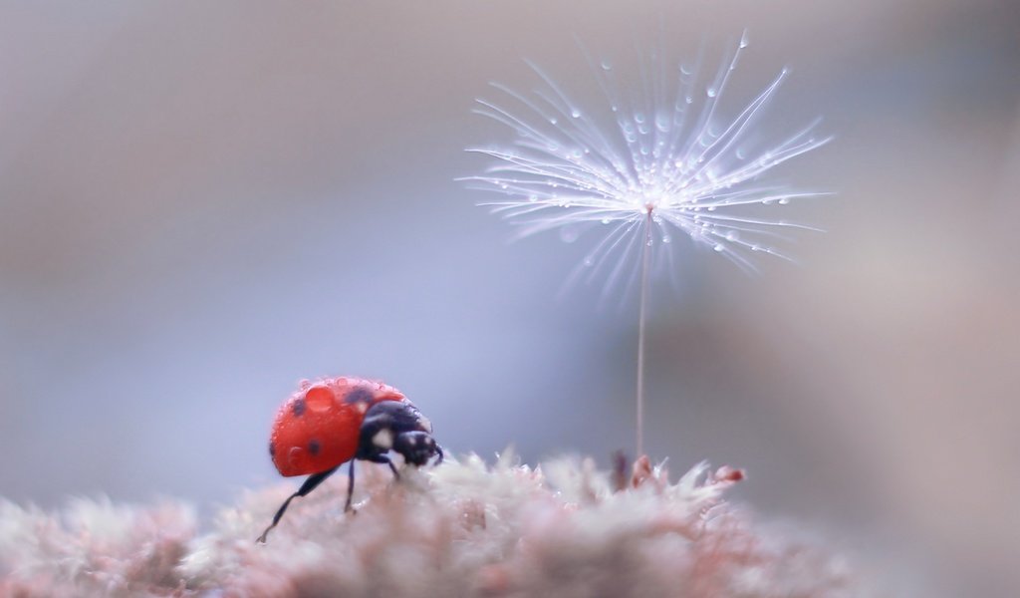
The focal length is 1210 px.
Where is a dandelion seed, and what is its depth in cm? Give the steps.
Position in the image: (641, 171)
Opposite edges: (470, 150), (822, 193)
Apparent span = √((822 − 470)² + (193 − 150)²) = 355 px
True span ≈ 1.4 cm
Depth = focal length × true span / apparent span = 1210 × 1.4 / 355 = 4.8 cm
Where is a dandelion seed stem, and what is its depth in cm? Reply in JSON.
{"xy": [640, 327], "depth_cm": 4.3}
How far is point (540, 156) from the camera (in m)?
0.051
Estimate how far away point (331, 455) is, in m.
0.043
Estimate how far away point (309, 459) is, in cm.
4.4
